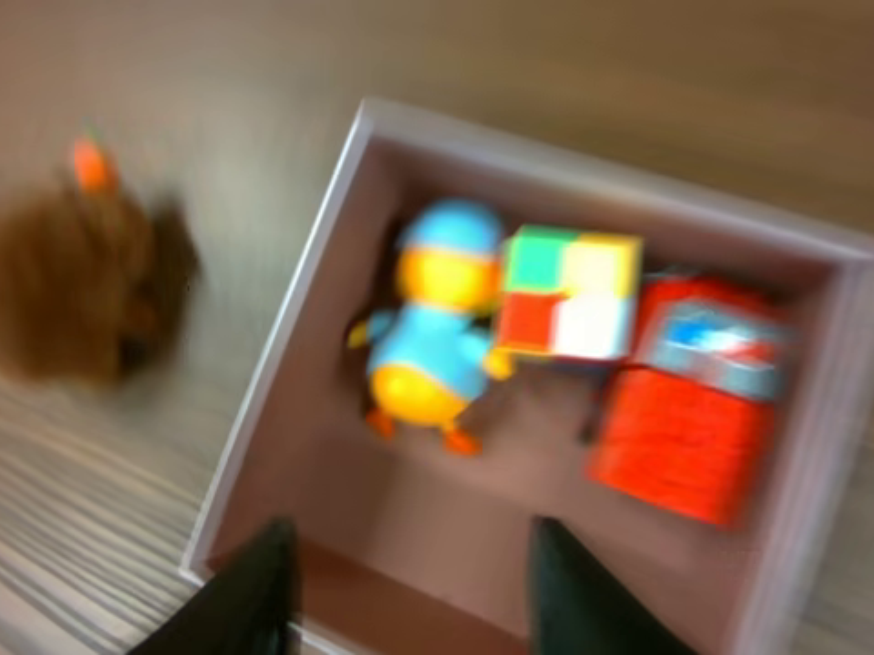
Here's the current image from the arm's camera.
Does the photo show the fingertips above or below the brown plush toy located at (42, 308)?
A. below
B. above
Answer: A
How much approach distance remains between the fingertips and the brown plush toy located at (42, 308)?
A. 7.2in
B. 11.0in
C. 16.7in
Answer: A
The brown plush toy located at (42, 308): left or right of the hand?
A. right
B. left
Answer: B
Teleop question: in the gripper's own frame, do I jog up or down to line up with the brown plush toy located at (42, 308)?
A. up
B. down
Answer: B
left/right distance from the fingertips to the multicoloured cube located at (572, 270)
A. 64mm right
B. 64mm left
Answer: A
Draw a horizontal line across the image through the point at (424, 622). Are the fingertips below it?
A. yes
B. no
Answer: B
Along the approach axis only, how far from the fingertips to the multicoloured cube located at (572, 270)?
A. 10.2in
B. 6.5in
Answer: B
